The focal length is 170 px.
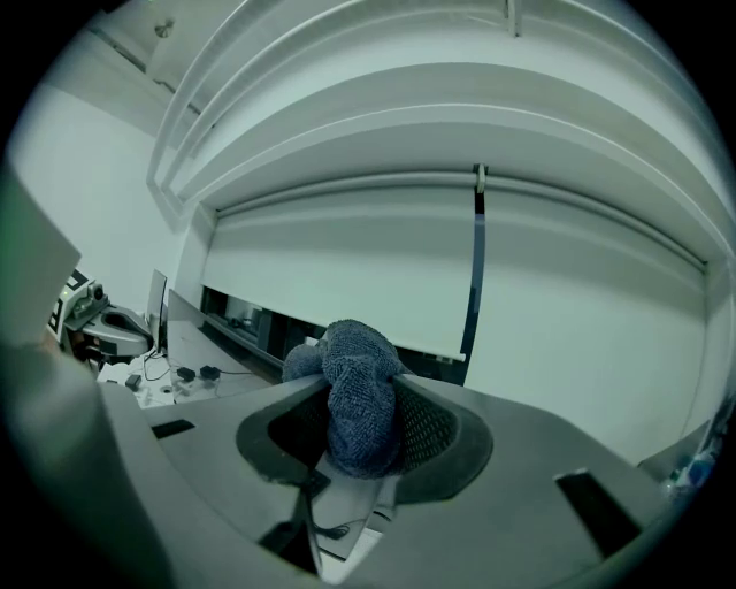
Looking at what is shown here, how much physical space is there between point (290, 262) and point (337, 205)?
0.33 m

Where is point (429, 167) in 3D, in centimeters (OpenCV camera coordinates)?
(22.3, -44.4, 52.3)

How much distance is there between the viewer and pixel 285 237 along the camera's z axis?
0.77m

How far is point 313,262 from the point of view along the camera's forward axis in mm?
687

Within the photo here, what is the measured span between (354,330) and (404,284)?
0.46m

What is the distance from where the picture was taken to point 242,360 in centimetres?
87.0

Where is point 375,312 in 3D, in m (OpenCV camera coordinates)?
(0.028, 0.067, 0.566)

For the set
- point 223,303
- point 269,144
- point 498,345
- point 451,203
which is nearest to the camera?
point 498,345

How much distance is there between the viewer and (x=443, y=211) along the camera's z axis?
0.53 metres

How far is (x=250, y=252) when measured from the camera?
34.33 inches

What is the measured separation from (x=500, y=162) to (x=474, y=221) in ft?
0.73

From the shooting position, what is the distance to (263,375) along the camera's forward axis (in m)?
0.79

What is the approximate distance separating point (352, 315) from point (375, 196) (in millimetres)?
466

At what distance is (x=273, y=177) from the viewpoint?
70.8cm

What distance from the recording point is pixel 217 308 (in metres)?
1.21

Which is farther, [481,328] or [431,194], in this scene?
[431,194]

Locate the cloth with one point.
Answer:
(359, 396)

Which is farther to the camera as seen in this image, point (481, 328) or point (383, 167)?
point (383, 167)
